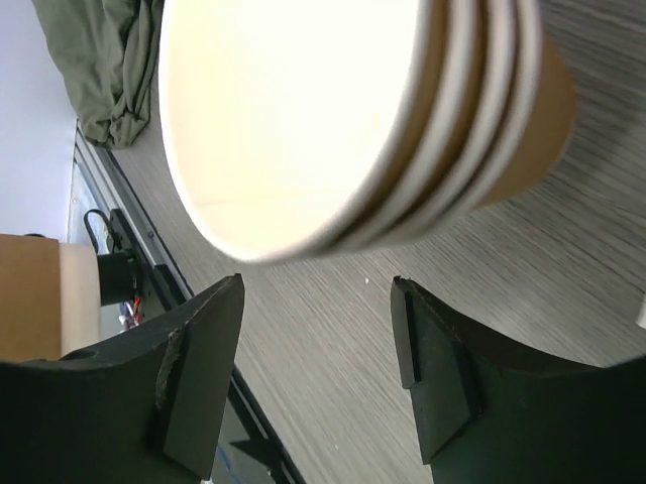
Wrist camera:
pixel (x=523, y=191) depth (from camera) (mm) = 164
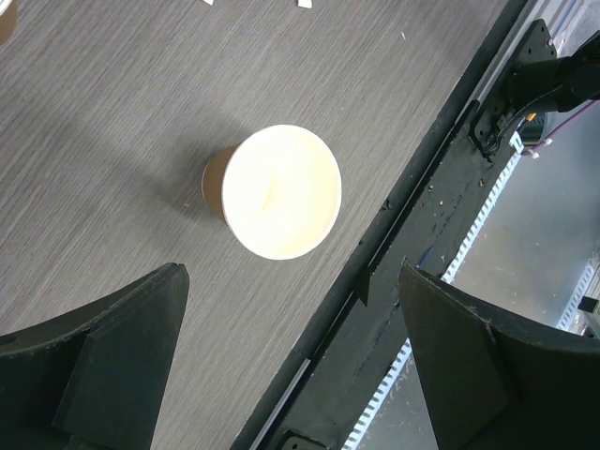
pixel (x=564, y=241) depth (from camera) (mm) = 639
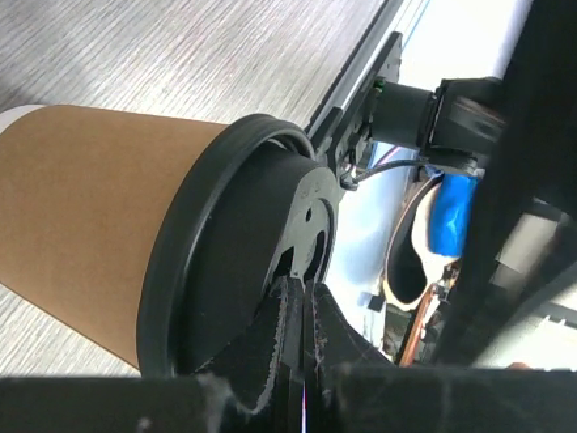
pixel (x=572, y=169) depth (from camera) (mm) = 114
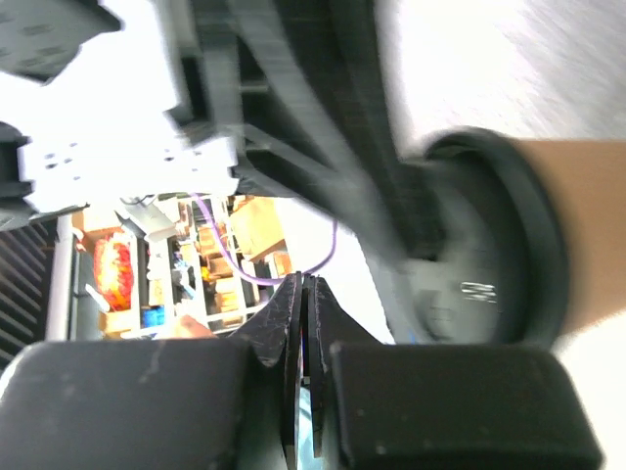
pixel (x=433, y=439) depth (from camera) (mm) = 30
